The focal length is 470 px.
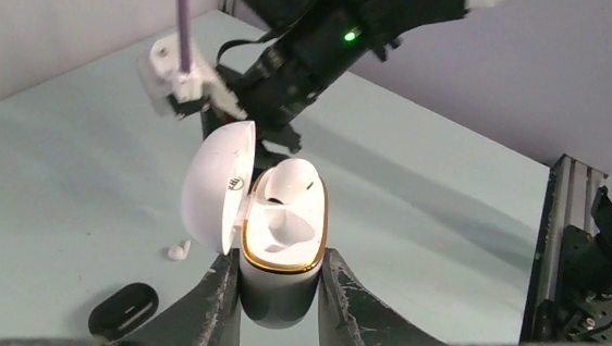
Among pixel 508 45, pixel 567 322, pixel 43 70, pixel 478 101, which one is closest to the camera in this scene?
pixel 567 322

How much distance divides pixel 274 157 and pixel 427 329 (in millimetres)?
261

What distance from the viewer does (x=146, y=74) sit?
0.329 metres

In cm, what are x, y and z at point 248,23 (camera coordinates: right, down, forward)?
(-12.5, -32.1, 102.5)

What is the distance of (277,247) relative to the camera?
4.69 inches

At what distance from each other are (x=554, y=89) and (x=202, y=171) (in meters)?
0.842

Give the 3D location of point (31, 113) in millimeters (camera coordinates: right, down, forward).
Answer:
(-358, -77, 599)

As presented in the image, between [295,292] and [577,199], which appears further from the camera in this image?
[577,199]

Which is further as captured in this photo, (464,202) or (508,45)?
(508,45)

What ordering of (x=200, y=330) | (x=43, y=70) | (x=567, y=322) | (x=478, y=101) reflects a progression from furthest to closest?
(x=478, y=101)
(x=43, y=70)
(x=567, y=322)
(x=200, y=330)

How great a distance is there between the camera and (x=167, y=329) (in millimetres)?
82

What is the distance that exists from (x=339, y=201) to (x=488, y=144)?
35.9 centimetres

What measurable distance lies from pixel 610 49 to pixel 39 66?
0.854 metres

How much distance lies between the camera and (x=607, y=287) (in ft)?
1.887

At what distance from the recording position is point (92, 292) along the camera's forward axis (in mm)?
435

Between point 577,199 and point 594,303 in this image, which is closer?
point 594,303

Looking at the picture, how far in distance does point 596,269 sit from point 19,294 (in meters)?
0.639

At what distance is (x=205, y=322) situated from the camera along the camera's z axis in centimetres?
8.6

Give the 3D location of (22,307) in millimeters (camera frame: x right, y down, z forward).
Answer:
(-258, 122, 407)

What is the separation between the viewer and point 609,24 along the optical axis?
0.738 meters

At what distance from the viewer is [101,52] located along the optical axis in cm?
74.4

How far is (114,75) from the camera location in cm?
71.1

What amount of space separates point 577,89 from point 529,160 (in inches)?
5.36
